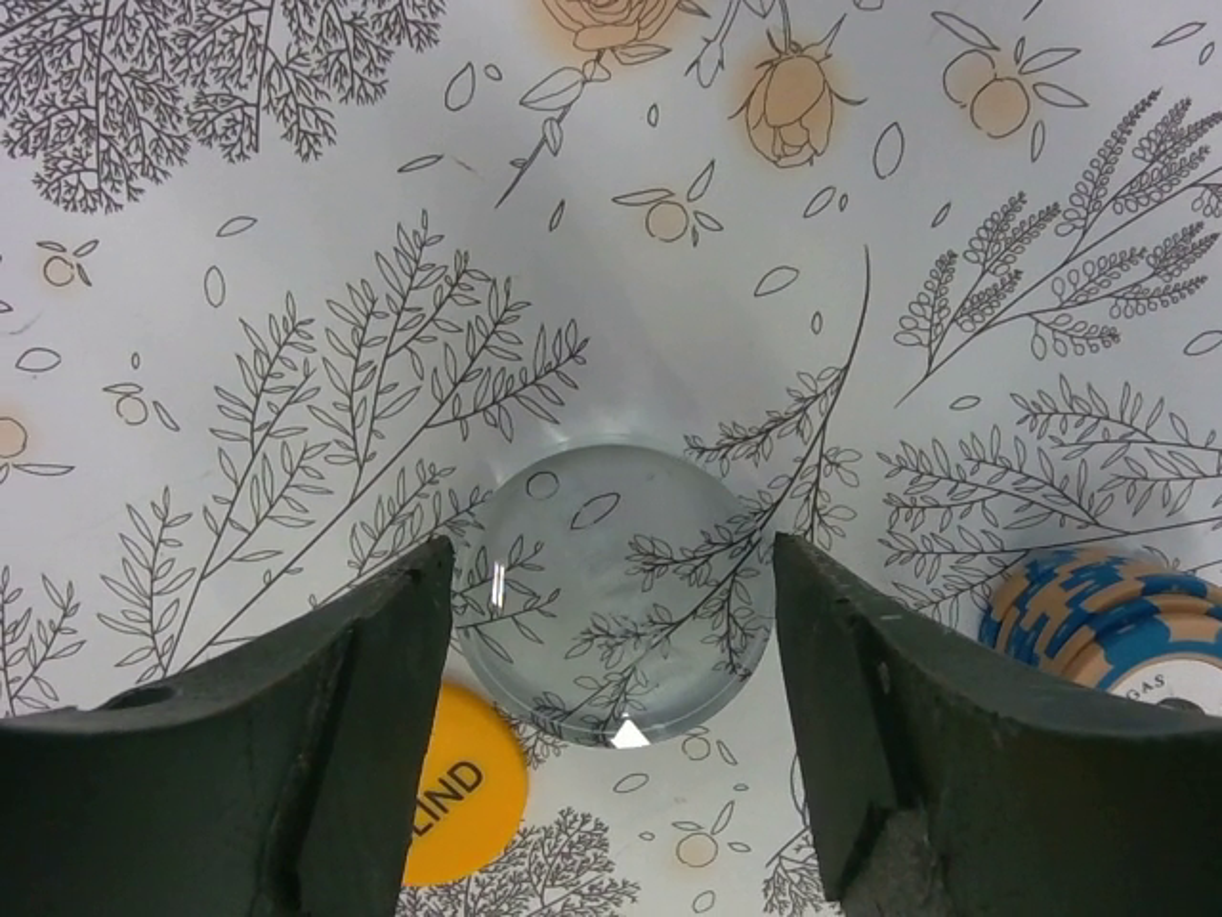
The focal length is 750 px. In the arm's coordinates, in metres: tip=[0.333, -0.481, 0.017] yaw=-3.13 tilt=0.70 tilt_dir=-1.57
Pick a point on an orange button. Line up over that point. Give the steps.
Orange button: pixel (463, 784)
Spot straight below the gripper: (612, 554)
Offset right in the picture: about -0.033 m
Offset up in the picture: about -0.051 m
Picture right, in the arm's axes = (cos(yaw), sin(yaw)) = (cos(-3.13), sin(-3.13)) = (-1.000, -0.012)
Picture up, in the arm's axes = (-sin(yaw), cos(yaw)) = (0.012, -1.000)
Move = offset right * picture right + offset up * picture up = -0.033 * (-1.000, -0.012) + (-0.051) * (0.012, -1.000) = (0.032, 0.051) m
Goal = tip + move = (0.333, -0.481) + (0.032, 0.051) = (0.365, -0.430) m
Distance to move = sqrt(0.032^2 + 0.051^2) = 0.060 m
Already lined up (within 0.02 m)? 0.060 >= 0.02, so no
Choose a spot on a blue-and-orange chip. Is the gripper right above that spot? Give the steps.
Blue-and-orange chip: pixel (1114, 621)
Spot straight below the gripper: (612, 554)
Offset right in the picture: about 0.084 m
Offset up in the picture: about -0.003 m
Picture right, in the arm's axes = (cos(yaw), sin(yaw)) = (cos(-3.13), sin(-3.13)) = (-1.000, -0.012)
Picture up, in the arm's axes = (-sin(yaw), cos(yaw)) = (0.012, -1.000)
Move = offset right * picture right + offset up * picture up = 0.084 * (-1.000, -0.012) + (-0.003) * (0.012, -1.000) = (-0.084, 0.002) m
Goal = tip + move = (0.333, -0.481) + (-0.084, 0.002) = (0.249, -0.479) m
Distance to move = sqrt((-0.084)^2 + 0.002^2) = 0.084 m
Lined up (within 0.02 m)? 0.084 >= 0.02, so no
